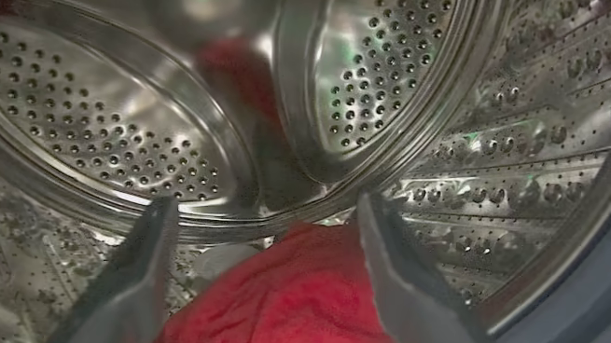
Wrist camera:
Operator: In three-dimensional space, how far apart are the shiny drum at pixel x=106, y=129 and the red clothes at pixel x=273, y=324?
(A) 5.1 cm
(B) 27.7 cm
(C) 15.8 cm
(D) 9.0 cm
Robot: (B) 27.7 cm
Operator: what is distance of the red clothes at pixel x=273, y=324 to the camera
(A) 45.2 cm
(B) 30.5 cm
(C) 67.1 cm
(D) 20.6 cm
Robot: (B) 30.5 cm
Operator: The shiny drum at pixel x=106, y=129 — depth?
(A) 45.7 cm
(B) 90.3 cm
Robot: (A) 45.7 cm
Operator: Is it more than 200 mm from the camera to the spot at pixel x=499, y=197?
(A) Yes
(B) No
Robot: (A) Yes
